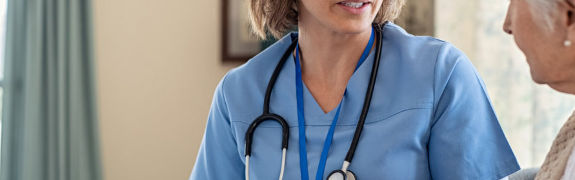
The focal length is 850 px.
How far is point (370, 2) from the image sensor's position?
1.54 meters

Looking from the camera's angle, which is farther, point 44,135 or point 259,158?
point 44,135

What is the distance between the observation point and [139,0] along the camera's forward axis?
387cm

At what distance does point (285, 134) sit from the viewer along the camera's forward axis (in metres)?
1.54

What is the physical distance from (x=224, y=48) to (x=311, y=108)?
242 centimetres

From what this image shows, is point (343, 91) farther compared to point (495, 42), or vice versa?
point (495, 42)

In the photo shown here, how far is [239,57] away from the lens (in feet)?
13.1

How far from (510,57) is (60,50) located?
1.85m

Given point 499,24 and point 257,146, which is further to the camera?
point 499,24

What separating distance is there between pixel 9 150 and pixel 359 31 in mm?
2471

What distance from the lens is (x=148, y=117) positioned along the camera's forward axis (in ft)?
12.9

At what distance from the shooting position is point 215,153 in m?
1.66

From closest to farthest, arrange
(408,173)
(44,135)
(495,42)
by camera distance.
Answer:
1. (408,173)
2. (495,42)
3. (44,135)

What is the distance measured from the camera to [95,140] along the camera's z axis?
3.75m

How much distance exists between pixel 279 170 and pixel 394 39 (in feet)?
1.11

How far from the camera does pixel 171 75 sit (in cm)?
395

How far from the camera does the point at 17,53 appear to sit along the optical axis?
11.9 feet

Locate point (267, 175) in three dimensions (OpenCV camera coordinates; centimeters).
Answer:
(-3, 15, 155)

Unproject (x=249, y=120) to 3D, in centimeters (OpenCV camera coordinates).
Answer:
(-7, 6, 161)

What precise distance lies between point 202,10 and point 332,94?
96.4 inches

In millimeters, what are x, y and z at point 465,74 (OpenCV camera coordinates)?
(328, -29, 1548)

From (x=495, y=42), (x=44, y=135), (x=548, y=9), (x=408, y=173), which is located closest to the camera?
(x=548, y=9)

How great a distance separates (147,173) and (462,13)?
66.0 inches
